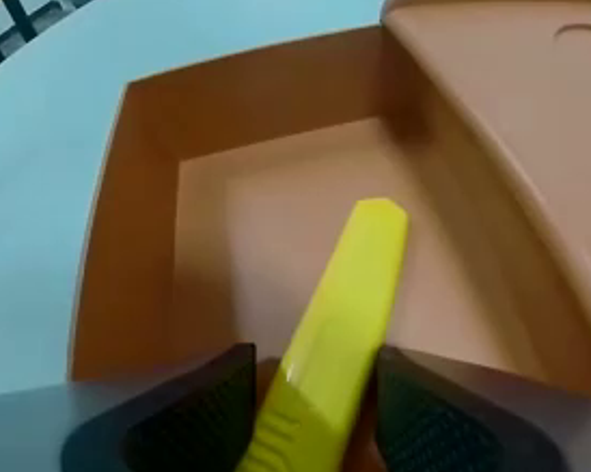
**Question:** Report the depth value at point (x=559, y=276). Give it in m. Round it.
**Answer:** Depth: 0.07 m.

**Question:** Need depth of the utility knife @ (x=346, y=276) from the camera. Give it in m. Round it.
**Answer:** 0.12 m.

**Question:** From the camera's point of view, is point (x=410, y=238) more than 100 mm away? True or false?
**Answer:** True.

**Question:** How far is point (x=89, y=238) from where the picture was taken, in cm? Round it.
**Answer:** Roughly 9 cm from the viewpoint.

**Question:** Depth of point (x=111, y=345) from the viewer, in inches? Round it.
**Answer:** I'd say 4 in.

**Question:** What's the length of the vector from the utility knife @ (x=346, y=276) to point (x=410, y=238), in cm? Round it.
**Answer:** About 4 cm, straight-line.

